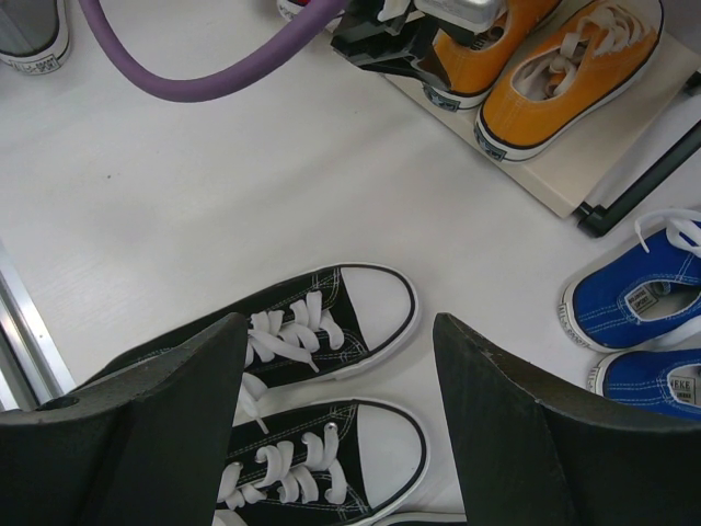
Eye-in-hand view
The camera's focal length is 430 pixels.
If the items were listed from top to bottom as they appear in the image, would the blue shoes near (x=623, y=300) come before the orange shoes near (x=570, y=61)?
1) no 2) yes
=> 1
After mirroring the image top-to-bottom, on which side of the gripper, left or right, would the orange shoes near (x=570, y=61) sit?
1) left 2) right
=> 2
